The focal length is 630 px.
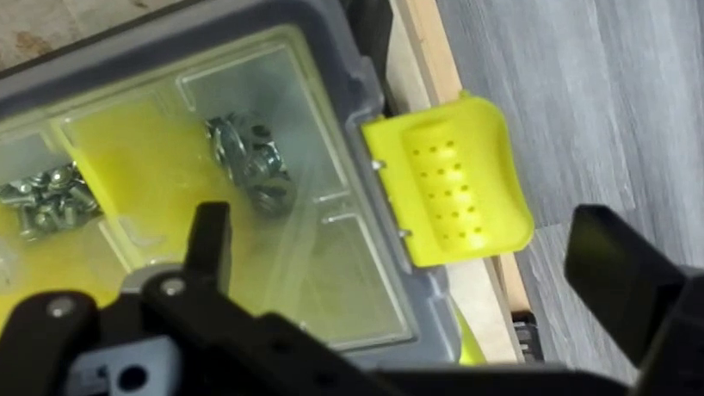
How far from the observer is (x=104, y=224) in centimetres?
19.7

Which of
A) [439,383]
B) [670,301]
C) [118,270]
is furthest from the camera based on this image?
[118,270]

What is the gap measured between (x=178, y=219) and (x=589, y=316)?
1592 mm

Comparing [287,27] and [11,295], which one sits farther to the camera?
[11,295]

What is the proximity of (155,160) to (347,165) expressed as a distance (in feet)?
0.19

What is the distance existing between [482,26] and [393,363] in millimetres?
1091

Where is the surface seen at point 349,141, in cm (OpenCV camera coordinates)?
(-0.1, -1.5, 17.0)

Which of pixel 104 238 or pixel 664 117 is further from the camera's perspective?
pixel 664 117

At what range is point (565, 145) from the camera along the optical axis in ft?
4.44

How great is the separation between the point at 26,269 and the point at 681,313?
0.19 m

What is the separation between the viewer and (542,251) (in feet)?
5.00

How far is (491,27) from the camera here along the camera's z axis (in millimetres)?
1211

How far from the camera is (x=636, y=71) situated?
1.26m

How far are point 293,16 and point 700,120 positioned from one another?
1.35 m

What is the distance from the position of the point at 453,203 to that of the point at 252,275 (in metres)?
0.07

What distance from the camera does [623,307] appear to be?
0.474ft

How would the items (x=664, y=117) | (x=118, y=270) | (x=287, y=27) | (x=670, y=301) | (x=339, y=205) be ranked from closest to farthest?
(x=670, y=301) → (x=287, y=27) → (x=339, y=205) → (x=118, y=270) → (x=664, y=117)

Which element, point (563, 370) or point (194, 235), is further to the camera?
point (194, 235)

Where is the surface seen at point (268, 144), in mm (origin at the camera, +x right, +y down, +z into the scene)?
(-24, -15, 176)

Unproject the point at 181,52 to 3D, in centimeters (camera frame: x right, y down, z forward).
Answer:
(-4.5, -3.8, 16.1)

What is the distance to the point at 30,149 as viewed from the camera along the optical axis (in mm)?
181

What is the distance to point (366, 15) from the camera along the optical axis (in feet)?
0.65

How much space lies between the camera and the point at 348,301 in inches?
7.95
